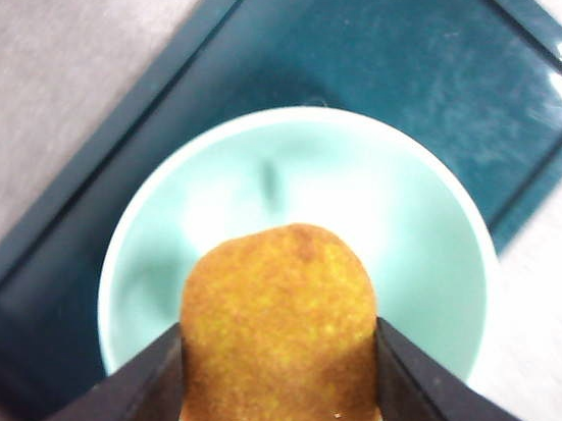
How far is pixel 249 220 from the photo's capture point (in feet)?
0.608

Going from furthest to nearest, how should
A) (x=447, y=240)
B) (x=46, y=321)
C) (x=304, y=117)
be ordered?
(x=46, y=321) > (x=447, y=240) > (x=304, y=117)

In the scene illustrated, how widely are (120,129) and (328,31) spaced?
0.097 metres

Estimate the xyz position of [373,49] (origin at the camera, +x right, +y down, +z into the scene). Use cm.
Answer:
(4.0, -6.9, 20.0)

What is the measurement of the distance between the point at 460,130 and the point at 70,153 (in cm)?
16.6

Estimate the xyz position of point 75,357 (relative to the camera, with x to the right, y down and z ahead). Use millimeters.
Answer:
(-85, 61, 191)

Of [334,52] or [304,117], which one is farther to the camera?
[334,52]

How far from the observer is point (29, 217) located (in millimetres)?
190

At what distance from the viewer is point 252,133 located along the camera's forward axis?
149 mm

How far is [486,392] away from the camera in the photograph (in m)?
0.206

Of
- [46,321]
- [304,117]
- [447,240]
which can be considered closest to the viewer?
[304,117]

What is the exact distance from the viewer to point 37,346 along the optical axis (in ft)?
0.624

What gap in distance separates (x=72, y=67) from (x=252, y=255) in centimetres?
12.8

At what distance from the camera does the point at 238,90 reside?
0.646ft

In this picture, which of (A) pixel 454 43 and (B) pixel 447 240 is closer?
(B) pixel 447 240

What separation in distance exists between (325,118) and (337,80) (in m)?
0.060

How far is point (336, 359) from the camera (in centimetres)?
11.0

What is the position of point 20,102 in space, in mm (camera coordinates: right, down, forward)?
(-108, -45, 195)

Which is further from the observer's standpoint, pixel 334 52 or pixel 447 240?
pixel 334 52

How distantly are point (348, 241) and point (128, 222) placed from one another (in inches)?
3.51

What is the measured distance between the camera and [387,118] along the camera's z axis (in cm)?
20.1

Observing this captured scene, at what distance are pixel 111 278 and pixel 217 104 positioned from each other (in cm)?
8.7

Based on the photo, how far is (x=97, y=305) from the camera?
0.193m
